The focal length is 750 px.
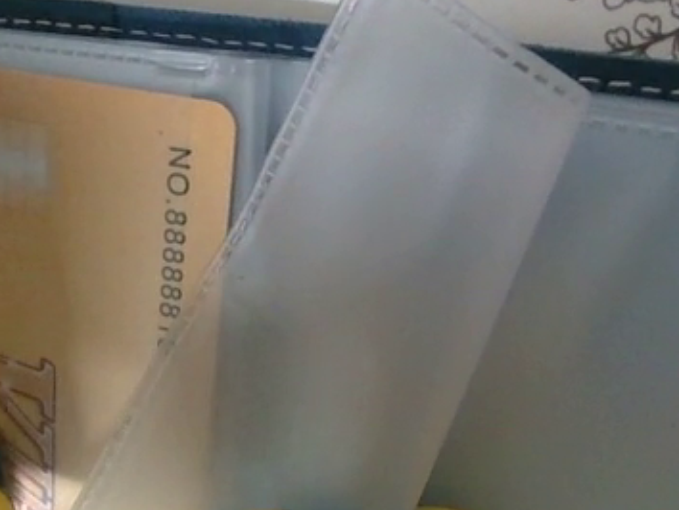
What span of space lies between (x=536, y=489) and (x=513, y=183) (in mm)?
34

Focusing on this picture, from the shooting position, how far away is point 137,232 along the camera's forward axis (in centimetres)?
8.7

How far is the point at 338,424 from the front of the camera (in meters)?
0.08

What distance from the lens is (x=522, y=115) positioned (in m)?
0.07

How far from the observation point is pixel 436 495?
0.09 metres

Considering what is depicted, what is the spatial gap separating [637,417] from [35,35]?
0.08 m

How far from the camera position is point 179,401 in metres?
0.09

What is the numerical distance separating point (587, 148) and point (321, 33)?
0.03 meters

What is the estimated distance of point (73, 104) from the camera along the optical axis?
86 mm

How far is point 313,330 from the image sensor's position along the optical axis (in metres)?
0.08

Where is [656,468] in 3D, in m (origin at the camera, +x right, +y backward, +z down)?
(0.033, -0.078, 0.022)

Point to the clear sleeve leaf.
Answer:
[371, 259]

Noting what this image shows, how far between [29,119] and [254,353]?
3.8cm

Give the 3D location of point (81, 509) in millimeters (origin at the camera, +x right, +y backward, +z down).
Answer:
(-34, -97, 33)

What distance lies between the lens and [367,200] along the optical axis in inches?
3.04
